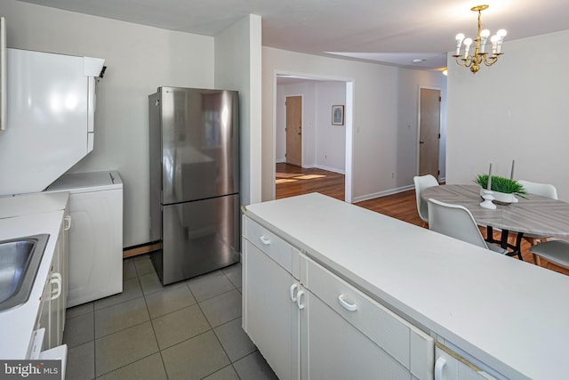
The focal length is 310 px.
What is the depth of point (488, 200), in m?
2.19
